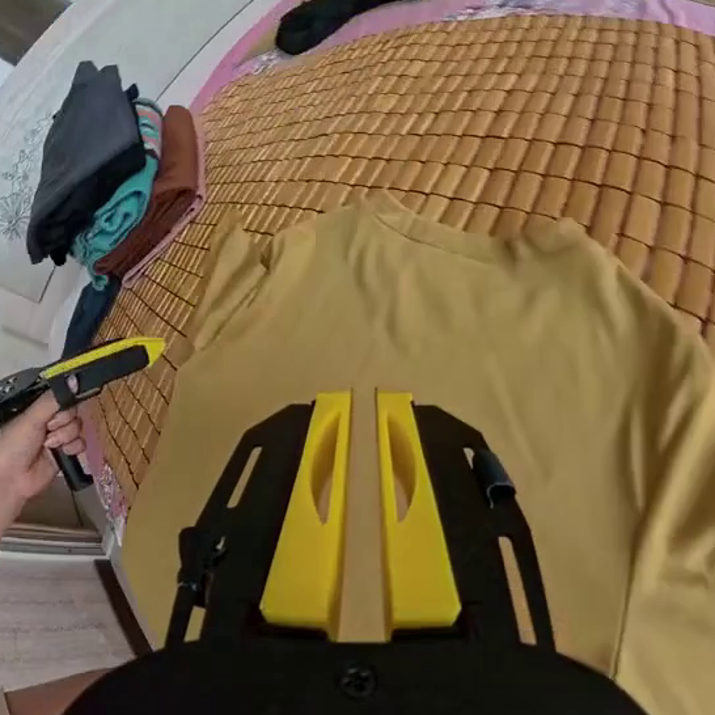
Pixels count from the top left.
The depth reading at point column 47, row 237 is 48.3 cm.
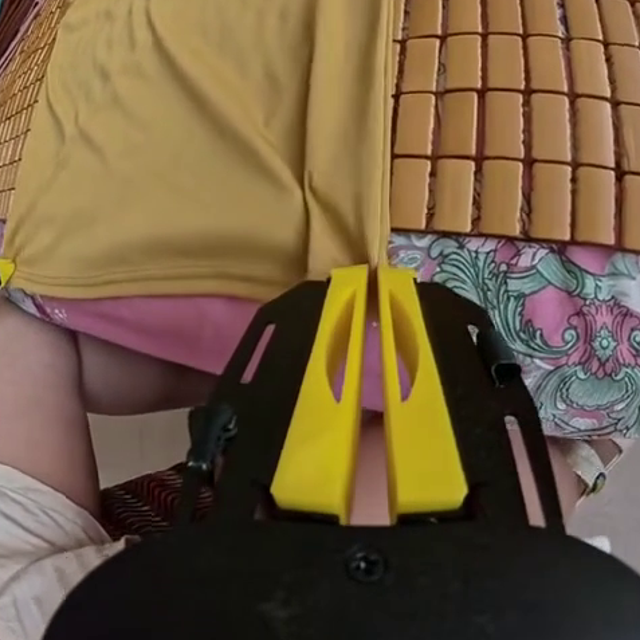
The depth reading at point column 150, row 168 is 26.1 cm.
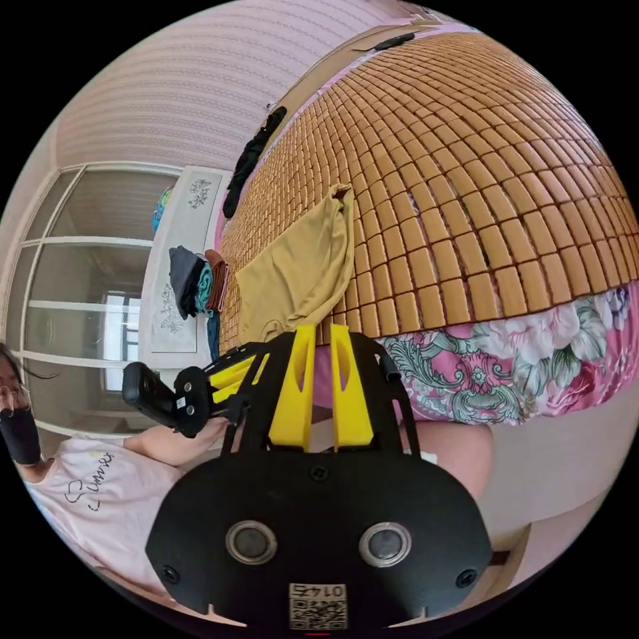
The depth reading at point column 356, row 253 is 23.2 cm.
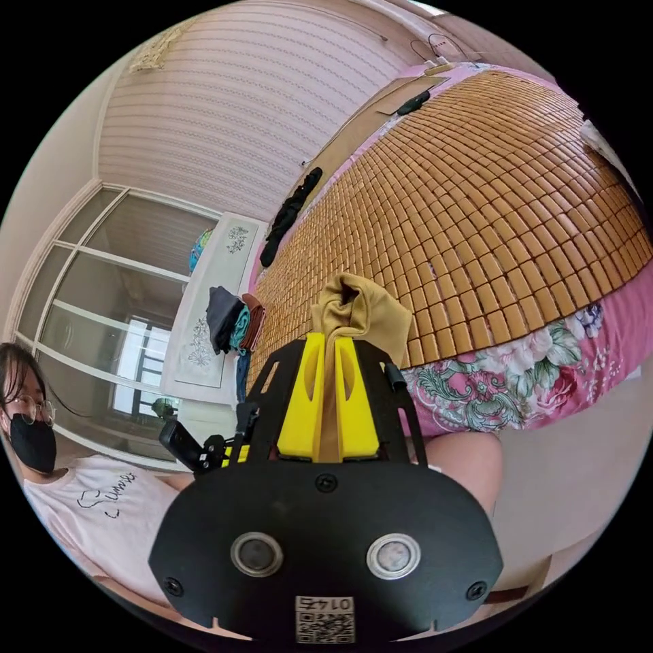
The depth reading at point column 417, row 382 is 25.9 cm.
